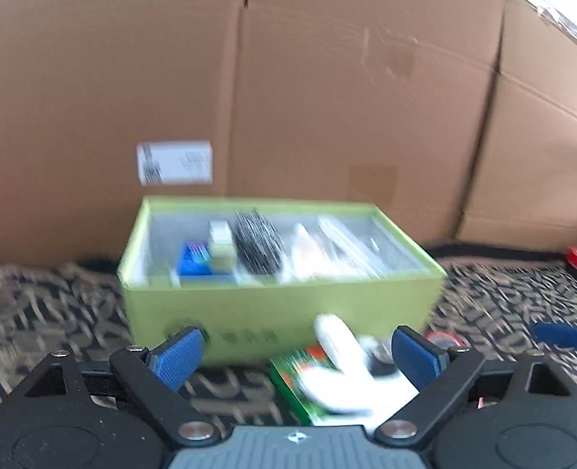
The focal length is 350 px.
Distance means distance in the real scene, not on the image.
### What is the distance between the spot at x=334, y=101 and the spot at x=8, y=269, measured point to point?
445 millimeters

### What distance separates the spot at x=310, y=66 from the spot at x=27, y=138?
322 millimeters

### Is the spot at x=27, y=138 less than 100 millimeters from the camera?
no

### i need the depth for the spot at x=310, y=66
330 millimeters

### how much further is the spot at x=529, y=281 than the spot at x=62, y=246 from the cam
102 millimeters

